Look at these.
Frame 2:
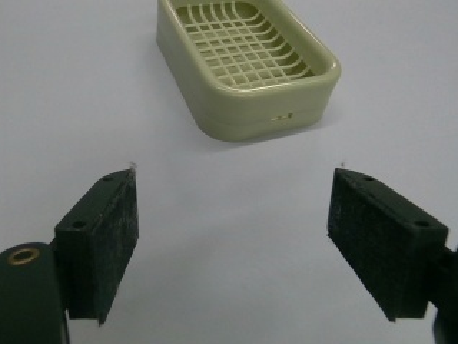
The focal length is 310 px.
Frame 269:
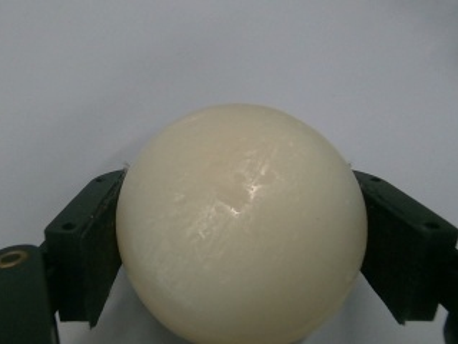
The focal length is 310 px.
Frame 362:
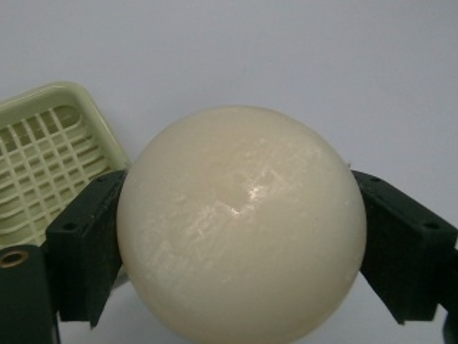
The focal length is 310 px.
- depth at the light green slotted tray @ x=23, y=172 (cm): 16.9
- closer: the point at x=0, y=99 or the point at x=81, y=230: point at x=81, y=230
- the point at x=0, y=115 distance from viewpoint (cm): 17.2
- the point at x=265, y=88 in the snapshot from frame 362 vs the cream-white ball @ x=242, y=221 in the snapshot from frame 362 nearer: cream-white ball @ x=242, y=221 in the snapshot from frame 362
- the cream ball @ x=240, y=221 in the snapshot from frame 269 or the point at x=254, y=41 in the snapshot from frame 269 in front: cream ball @ x=240, y=221 in the snapshot from frame 269
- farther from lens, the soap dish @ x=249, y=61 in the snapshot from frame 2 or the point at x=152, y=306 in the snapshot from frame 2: soap dish @ x=249, y=61 in the snapshot from frame 2
